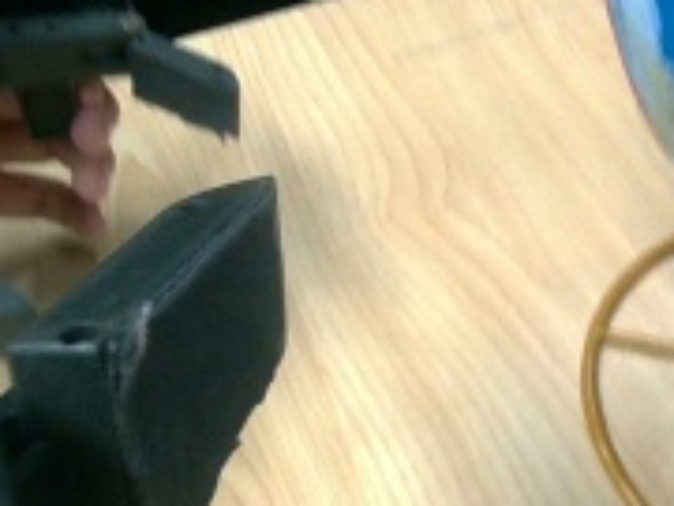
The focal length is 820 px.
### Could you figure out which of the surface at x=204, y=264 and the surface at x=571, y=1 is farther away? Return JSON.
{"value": "surface at x=571, y=1"}

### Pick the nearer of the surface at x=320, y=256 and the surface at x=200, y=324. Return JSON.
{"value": "surface at x=200, y=324"}

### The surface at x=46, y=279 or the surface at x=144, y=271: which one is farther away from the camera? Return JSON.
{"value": "surface at x=46, y=279"}

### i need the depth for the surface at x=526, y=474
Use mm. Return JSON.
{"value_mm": 259}

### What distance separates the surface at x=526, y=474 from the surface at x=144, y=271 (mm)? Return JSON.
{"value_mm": 208}

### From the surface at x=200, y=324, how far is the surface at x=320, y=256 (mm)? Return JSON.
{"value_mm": 264}

